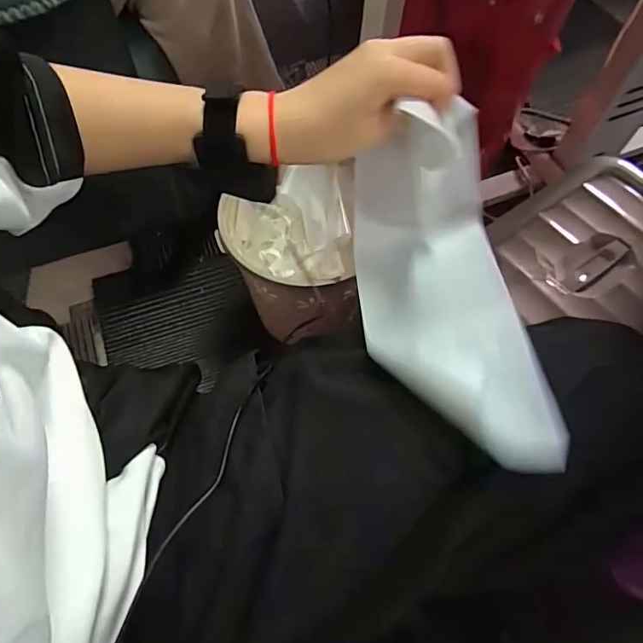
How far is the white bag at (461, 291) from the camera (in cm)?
30.7
